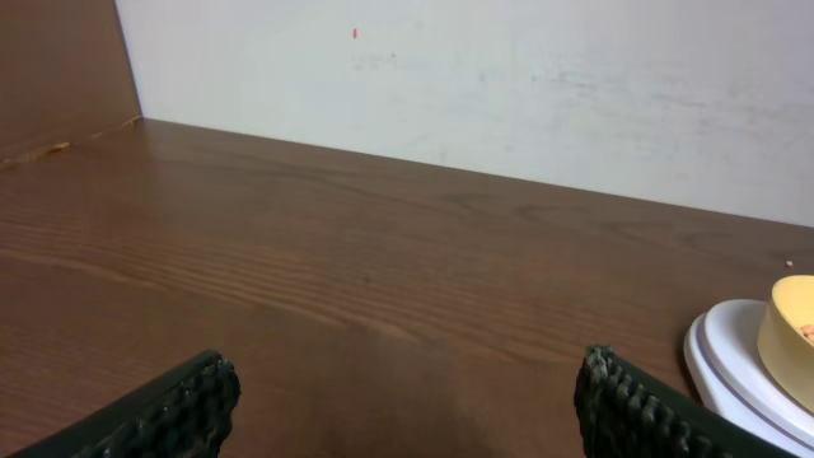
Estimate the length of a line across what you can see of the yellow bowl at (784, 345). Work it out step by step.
Actual span: about 8.0 cm
Opposite edges: (786, 277), (786, 391)
Span in pixels = 391 - 277 = 114 px
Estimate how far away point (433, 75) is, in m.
0.553
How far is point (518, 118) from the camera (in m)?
0.563
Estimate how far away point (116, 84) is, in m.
0.595
